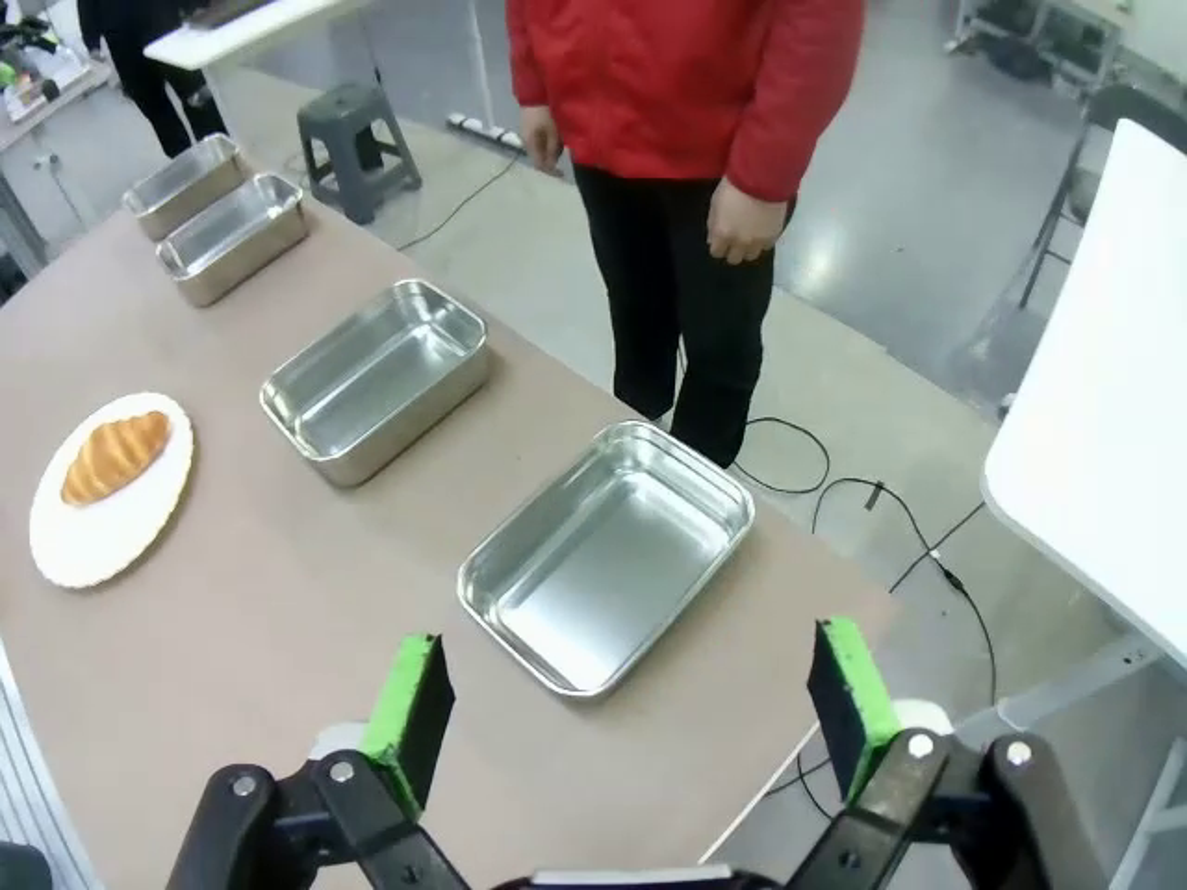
The actual length of the container near (360,394) is close to 19.2 cm.
